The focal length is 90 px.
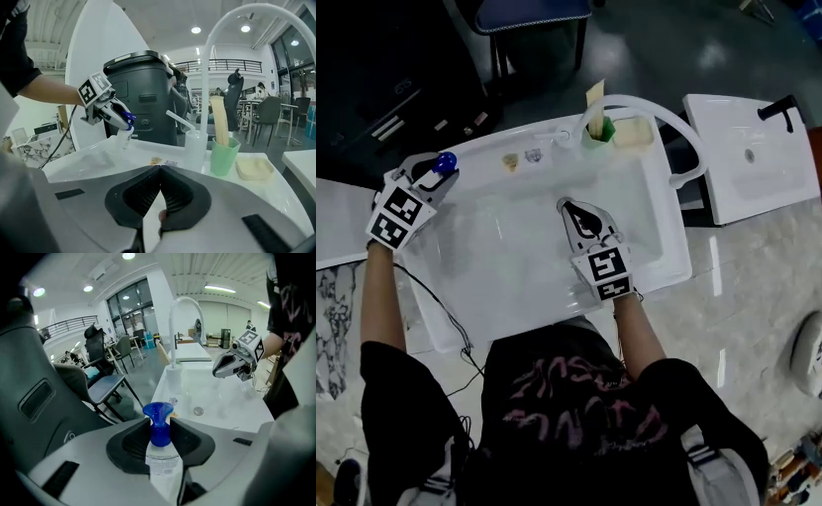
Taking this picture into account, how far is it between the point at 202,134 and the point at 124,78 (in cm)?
63.2

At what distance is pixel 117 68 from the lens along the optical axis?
55.8cm

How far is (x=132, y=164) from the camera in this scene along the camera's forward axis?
28.3cm

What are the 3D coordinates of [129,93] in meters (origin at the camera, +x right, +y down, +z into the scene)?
(-0.206, -0.236, 0.579)

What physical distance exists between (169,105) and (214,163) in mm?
514

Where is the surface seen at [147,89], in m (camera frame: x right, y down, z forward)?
(-0.074, -0.246, 0.552)

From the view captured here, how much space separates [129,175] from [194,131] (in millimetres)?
176

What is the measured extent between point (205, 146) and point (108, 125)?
2.505 ft

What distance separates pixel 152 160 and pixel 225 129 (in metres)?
0.240

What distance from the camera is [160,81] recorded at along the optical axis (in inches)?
21.73

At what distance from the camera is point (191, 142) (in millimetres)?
199

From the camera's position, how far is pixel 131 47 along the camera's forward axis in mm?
1786

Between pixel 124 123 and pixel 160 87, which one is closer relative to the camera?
pixel 124 123

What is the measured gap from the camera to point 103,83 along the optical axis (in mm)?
213

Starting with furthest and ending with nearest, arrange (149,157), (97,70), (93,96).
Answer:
(97,70) > (149,157) > (93,96)

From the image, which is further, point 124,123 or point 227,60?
point 227,60

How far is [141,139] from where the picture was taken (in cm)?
64.1

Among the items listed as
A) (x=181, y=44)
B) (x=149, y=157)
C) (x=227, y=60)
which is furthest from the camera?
(x=181, y=44)

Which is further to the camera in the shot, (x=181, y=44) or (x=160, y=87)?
(x=181, y=44)

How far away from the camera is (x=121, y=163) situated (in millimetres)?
293

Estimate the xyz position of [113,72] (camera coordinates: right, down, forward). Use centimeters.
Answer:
(-36.0, -42.5, 57.9)

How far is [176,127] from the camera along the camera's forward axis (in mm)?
741
